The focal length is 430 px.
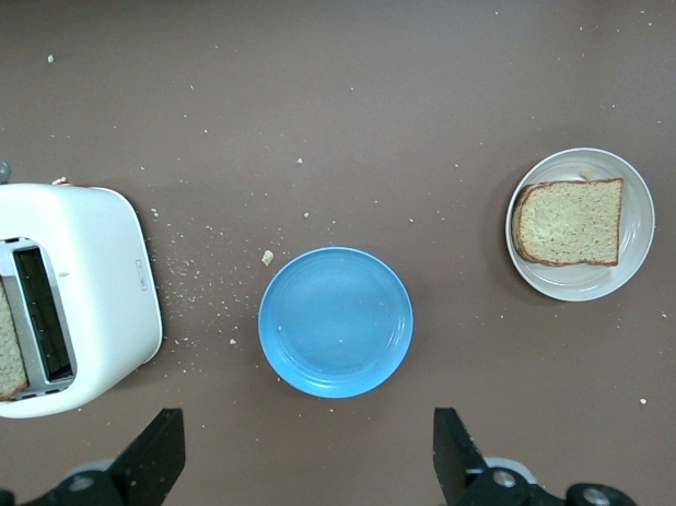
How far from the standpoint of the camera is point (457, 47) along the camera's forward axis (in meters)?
0.541

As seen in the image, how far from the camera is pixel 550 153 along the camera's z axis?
55.7 centimetres

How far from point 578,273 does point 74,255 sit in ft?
1.936

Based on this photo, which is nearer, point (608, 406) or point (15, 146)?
point (15, 146)

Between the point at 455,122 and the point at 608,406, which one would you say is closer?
the point at 455,122

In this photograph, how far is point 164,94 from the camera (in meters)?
0.530

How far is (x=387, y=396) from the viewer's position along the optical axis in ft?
1.891

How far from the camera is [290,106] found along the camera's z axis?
1.766 feet

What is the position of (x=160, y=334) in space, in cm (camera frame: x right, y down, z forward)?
(-22.7, 10.5, 53.8)

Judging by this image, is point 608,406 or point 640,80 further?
point 608,406

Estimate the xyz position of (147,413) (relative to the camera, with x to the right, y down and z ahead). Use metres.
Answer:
(-0.257, 0.217, 0.565)

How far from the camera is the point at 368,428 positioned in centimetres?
57.9

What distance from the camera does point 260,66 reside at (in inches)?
20.96

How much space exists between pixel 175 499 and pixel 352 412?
275 mm

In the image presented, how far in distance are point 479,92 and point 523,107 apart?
0.201 feet

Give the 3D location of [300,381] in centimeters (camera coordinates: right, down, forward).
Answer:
(-4.9, 16.8, 55.0)

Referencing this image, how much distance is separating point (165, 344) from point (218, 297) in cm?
9.5

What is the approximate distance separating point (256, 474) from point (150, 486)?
0.519 meters

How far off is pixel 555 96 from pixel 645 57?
0.129 metres

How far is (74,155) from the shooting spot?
1.743 feet

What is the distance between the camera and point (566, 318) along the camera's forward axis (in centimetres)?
57.6
